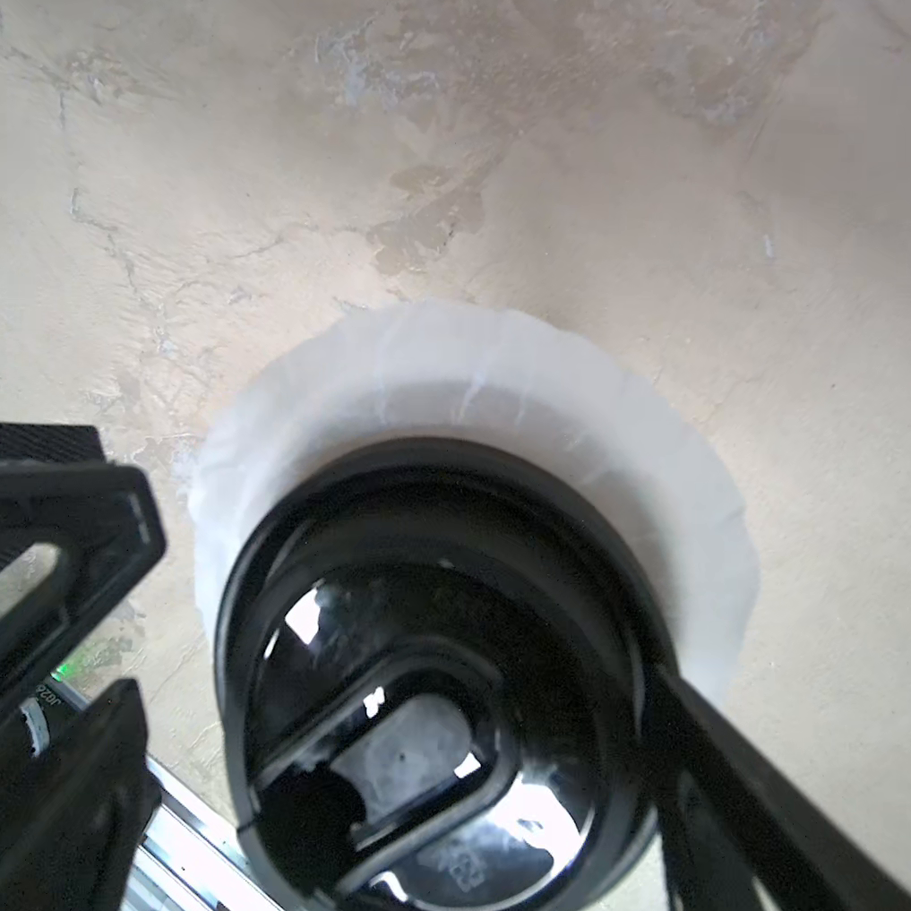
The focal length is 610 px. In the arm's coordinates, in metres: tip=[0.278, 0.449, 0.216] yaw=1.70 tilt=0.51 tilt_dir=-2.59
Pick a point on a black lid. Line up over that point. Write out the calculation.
Black lid: at (441, 555)
Spot straight below the gripper: (408, 708)
Offset right in the image ~ 0.005 m
Offset up in the image ~ 0.024 m
Image right, in the arm's axes = (cos(yaw), sin(yaw)) = (cos(1.70), sin(1.70)) = (-0.129, 0.992)
Image up, in the arm's axes = (-sin(yaw), cos(yaw)) = (-0.992, -0.129)
Move = offset right * image right + offset up * image up = 0.005 * (-0.129, 0.992) + 0.024 * (-0.992, -0.129) = (-0.024, 0.002) m
Goal = tip + move = (0.278, 0.449) + (-0.024, 0.002) = (0.254, 0.451) m
Distance to move = sqrt((-0.024)**2 + 0.002**2) = 0.024 m
Already lined up (within 0.02 m)? 0.024 >= 0.02, so no
